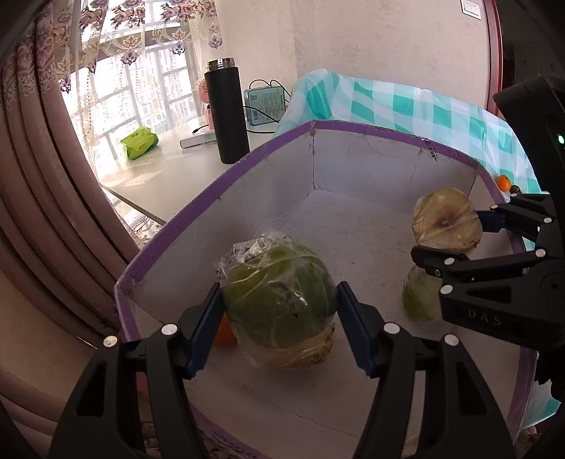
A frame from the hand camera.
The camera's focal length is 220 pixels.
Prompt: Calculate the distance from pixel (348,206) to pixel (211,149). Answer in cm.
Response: 38.6 centimetres

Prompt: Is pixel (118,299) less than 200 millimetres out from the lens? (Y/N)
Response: Y

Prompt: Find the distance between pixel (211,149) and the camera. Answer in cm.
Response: 51.3 centimetres

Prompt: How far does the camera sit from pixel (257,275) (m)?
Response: 0.097 metres

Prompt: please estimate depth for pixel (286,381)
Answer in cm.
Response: 15.8 centimetres

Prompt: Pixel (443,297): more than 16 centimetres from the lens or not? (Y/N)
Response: N

